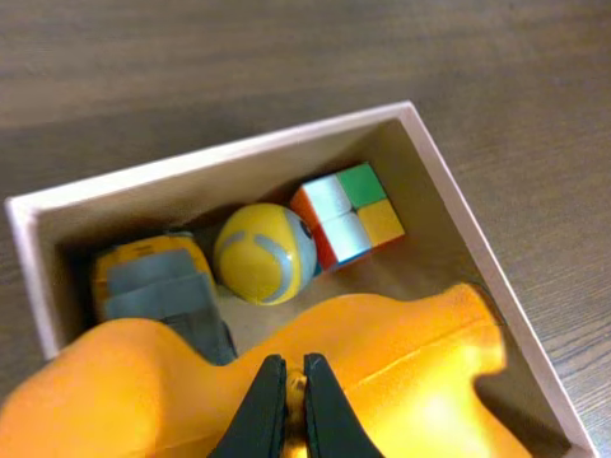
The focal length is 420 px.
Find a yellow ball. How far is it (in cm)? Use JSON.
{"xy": [265, 255], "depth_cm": 21.5}
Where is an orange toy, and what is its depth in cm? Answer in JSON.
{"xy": [129, 398], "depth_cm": 10.5}
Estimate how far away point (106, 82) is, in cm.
28.9
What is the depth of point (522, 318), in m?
0.189
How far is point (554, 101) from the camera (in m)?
0.411
